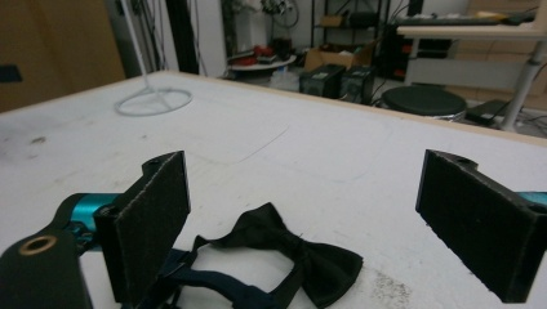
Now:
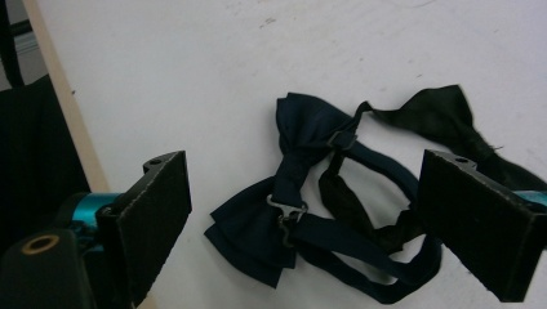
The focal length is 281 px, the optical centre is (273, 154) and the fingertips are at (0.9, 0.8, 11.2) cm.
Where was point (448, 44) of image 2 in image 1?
[265, 179]
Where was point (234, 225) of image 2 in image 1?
out of view
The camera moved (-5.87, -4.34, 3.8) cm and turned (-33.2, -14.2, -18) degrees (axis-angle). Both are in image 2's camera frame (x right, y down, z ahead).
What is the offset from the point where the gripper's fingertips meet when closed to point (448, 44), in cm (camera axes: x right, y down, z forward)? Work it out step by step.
In image 1: (265, 179)
Lens distortion: small
Without the rotation = (265, 179) rotated by (33.2, 14.2, 18) degrees = (361, 13)
Parallax in x = 361 - 448 = -87 px
Pixels from centre = 361 - 273 = 88 px
Depth = (focal length * move right - pixels from centre * move ahead) / parallax = (281 * (-5.87) - 88 * 3.8) / (-87) = (-1649.47 - 334.4) / (-87) = -1983.87 / (-87) = 22.8 cm
Right of the camera ~ 14.4 cm
Down from the camera ~ -9.1 cm
From the fingertips = (right, down, depth) - fingertips = (14.4, -9.1, 22.8) - (0.9, 0.8, 11.2) = (13.5, -9.9, 11.6) cm
If I closed now, would that point be between the fingertips? no
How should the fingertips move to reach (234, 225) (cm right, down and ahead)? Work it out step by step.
In image 1: out of view, so can't triangulate
Depth ~ 15.1 cm
Right of the camera = (x - centre x) * depth / focal length = (234 - 273) * 15.1 / 281 = -2.1 cm
Down from the camera = (y - centre y) * depth / focal length = (225 - 154) * 15.1 / 281 = 3.8 cm
From the fingertips = (right, down, depth) - fingertips = (-2.1, 3.8, 15.1) - (0.9, 0.8, 11.2) = (-3.0, 3.0, 3.9) cm
If I closed now, would that point be between the fingertips? no
